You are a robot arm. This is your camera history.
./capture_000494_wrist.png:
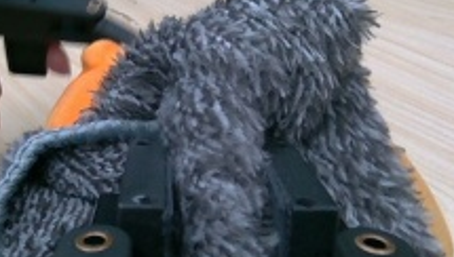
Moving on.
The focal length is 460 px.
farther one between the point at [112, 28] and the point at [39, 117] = the point at [39, 117]
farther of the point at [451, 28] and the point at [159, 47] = the point at [451, 28]
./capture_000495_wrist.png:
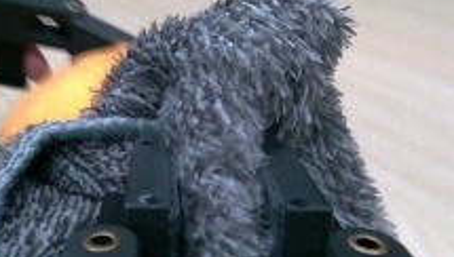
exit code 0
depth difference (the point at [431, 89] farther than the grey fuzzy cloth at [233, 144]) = 11.4 inches
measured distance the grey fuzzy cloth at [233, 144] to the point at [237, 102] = 0.4 inches
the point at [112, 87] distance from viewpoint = 4.4 inches
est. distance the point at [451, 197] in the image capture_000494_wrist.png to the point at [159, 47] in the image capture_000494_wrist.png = 7.8 inches
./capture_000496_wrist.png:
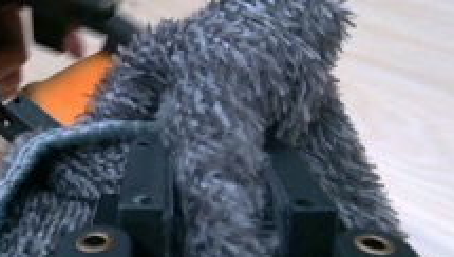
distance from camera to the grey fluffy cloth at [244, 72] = 3.8 inches
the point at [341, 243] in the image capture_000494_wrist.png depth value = 2.9 inches
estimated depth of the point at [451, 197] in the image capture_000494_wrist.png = 9.7 inches
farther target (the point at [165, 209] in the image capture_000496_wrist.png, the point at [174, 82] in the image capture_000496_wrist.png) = the point at [174, 82] in the image capture_000496_wrist.png
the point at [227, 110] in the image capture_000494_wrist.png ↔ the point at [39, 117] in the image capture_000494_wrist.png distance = 10.3 inches
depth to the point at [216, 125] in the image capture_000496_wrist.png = 3.5 inches
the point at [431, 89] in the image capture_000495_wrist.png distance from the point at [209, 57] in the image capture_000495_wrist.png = 12.6 inches
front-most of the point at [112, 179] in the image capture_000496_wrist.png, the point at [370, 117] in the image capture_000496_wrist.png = the point at [112, 179] in the image capture_000496_wrist.png
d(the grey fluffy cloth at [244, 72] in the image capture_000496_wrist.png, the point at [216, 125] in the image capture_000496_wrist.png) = 0.5 inches
